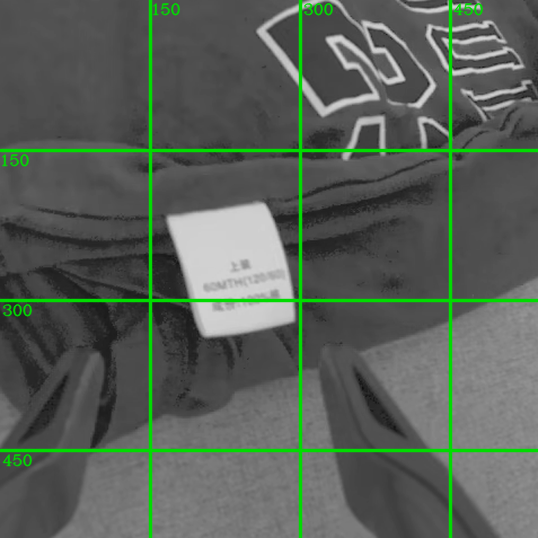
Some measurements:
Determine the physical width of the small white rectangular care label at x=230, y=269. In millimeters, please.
Roughly 25 mm.

